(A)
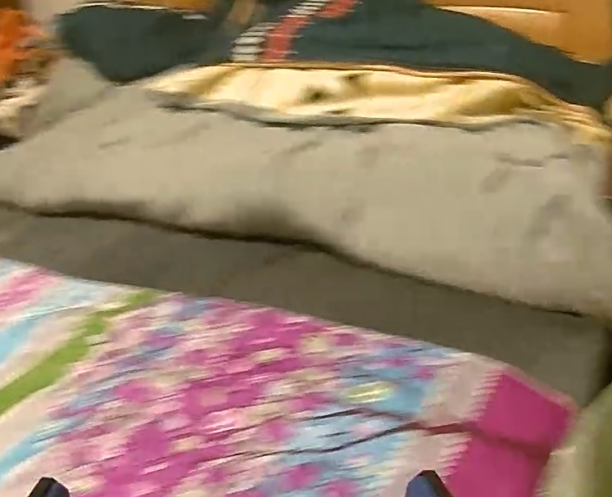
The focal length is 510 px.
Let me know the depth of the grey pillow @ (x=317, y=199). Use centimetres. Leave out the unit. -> 56.5
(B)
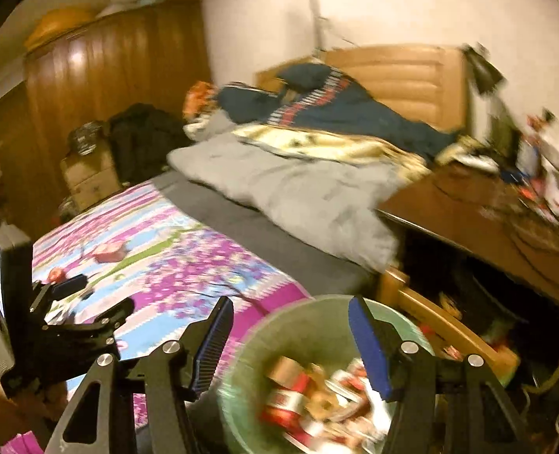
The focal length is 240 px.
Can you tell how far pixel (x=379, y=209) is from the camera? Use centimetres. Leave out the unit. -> 40.6
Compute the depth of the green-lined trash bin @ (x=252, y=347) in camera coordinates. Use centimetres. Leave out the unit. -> 28.0
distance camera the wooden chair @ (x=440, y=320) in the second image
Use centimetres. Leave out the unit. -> 26.0
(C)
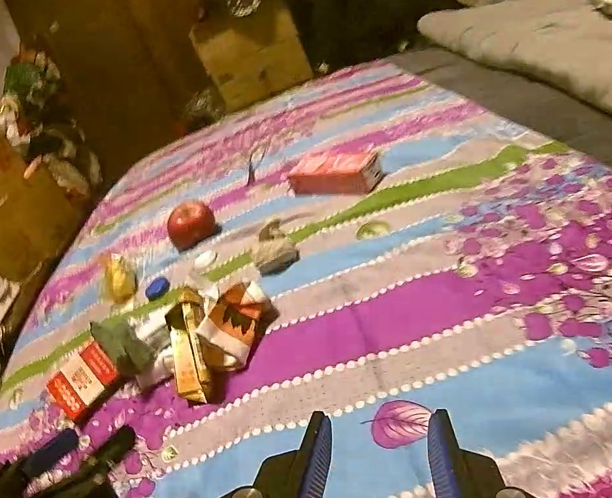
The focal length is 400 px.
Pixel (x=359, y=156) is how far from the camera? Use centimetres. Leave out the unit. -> 56.0
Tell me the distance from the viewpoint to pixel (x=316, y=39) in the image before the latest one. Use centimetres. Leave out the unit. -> 109.9
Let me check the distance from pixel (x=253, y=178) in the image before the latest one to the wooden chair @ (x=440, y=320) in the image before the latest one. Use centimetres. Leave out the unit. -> 59.6
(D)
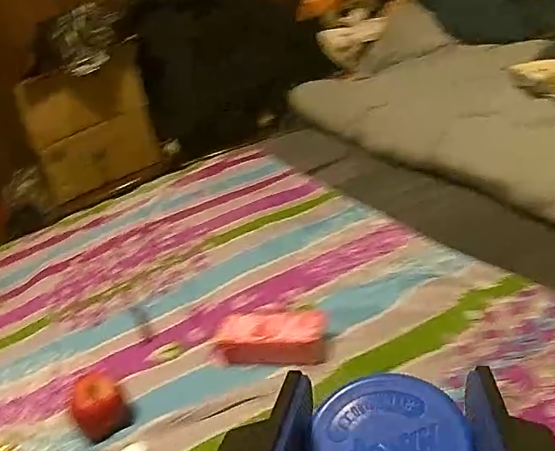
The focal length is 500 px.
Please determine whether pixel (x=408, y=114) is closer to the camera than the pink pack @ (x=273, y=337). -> no
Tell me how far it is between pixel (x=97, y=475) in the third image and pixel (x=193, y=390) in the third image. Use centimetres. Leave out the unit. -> 15.2
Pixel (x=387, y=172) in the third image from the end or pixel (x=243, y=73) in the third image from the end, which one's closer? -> pixel (x=387, y=172) in the third image from the end
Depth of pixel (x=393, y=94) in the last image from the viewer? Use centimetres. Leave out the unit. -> 113.8
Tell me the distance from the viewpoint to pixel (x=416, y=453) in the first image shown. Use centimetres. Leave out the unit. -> 30.3
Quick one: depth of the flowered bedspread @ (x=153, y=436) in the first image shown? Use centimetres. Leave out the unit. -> 34.8
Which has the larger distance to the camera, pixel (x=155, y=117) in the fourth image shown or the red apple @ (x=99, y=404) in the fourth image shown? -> pixel (x=155, y=117) in the fourth image shown
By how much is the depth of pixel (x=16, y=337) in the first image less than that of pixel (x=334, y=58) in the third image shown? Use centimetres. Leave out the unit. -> 115.1
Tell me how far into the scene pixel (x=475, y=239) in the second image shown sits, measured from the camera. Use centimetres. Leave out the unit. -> 28.8
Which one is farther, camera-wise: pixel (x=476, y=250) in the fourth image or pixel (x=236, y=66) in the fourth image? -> pixel (x=236, y=66) in the fourth image
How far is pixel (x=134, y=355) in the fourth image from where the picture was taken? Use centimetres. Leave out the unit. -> 66.0
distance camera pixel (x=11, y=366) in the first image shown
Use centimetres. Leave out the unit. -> 45.7
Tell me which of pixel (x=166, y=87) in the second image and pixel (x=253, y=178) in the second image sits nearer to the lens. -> pixel (x=253, y=178) in the second image
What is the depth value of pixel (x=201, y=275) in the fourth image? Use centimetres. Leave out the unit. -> 81.3
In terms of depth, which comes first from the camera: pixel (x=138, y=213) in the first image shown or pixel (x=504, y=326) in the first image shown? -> pixel (x=504, y=326) in the first image shown
